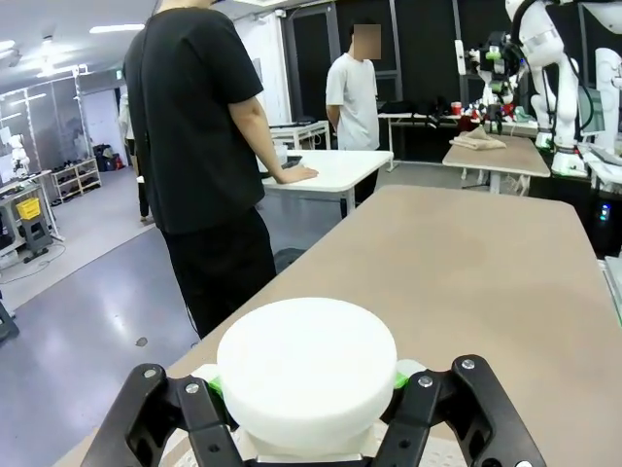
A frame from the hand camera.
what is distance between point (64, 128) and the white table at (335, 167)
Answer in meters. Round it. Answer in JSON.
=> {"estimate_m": 6.9}
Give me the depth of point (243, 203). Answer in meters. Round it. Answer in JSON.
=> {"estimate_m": 1.1}
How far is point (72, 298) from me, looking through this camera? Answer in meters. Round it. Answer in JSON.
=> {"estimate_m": 2.5}
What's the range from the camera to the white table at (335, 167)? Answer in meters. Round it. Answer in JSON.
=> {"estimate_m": 1.4}
